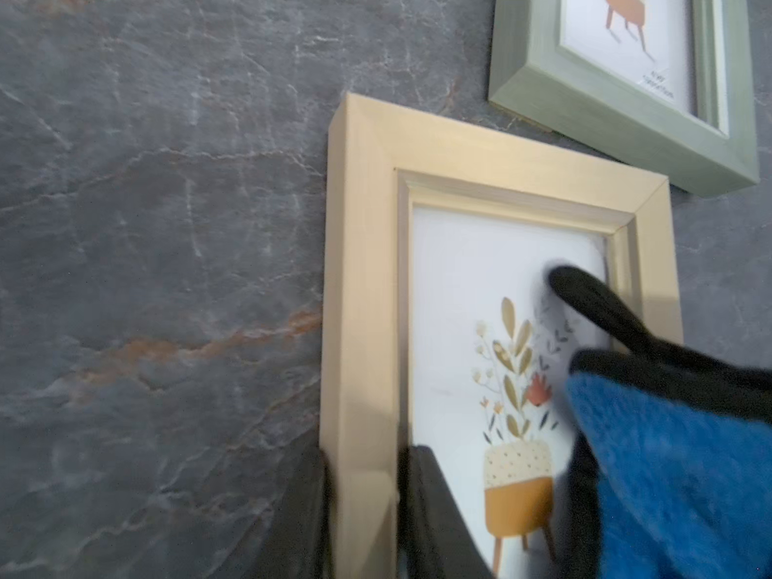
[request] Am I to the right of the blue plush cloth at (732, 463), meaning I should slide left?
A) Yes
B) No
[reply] B
